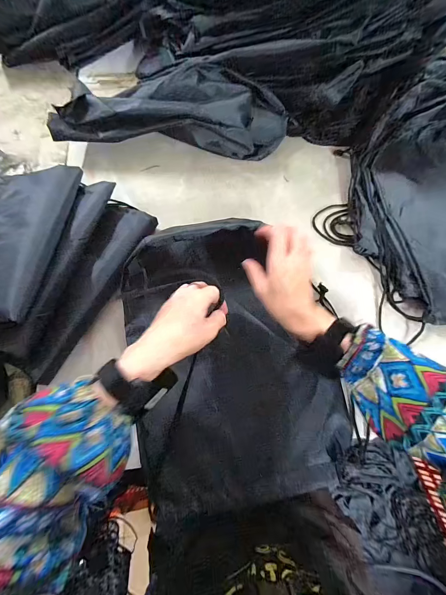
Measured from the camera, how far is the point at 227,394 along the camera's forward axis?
384 mm

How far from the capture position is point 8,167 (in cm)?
53.6

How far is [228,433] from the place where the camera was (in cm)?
36.6

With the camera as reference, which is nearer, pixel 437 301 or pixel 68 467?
pixel 68 467

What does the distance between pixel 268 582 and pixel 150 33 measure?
3.203ft

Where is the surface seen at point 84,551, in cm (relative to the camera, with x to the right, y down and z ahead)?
(-30.0, 55.0, 58.1)

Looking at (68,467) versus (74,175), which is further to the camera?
(74,175)

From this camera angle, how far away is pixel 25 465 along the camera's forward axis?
0.686 ft

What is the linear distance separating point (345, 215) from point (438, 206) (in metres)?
0.163

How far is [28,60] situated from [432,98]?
34.34 inches

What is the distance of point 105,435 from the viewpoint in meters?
0.225

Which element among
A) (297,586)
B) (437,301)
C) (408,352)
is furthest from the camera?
(437,301)

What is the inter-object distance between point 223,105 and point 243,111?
0.130 feet

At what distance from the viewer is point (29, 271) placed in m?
0.349

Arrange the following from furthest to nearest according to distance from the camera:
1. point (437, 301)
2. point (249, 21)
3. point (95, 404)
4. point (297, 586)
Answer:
point (249, 21), point (437, 301), point (297, 586), point (95, 404)

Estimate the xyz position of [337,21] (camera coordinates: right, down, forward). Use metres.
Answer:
(0.183, -0.442, 0.430)

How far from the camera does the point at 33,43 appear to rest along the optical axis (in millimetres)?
598

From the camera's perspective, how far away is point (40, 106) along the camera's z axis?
1.937 ft

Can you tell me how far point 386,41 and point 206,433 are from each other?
0.706 m

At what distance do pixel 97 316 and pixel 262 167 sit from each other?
41.6 centimetres

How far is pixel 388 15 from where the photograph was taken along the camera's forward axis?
0.432m

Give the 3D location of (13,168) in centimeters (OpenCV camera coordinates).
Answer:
(-41.7, -25.7, 53.5)

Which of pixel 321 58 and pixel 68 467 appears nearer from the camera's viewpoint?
pixel 68 467
